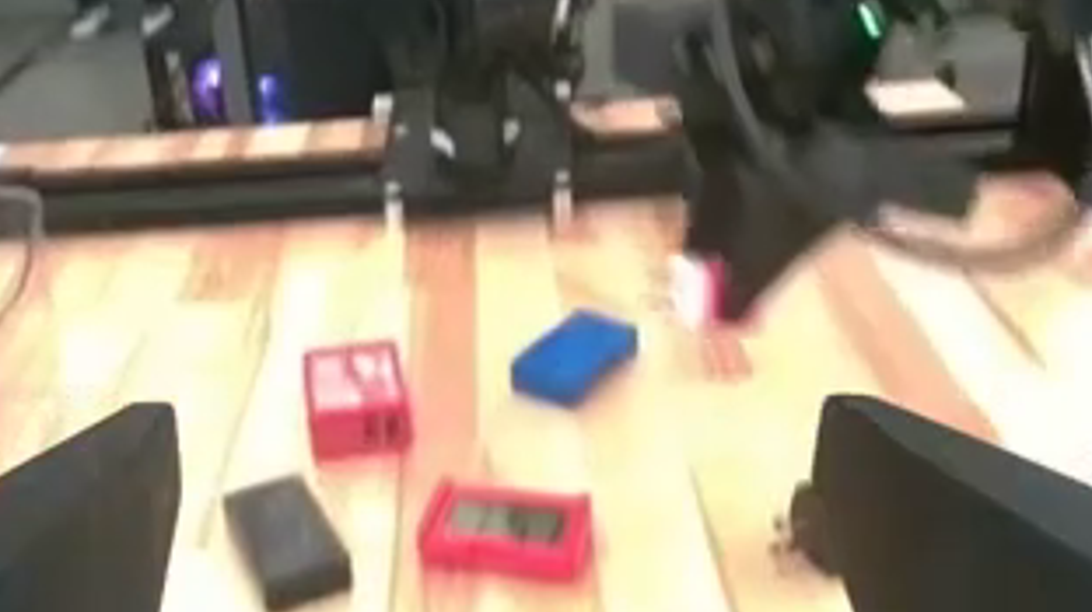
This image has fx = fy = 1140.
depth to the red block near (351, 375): 53 centimetres.
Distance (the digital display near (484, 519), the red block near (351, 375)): 11 centimetres.
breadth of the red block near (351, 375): 4 centimetres.
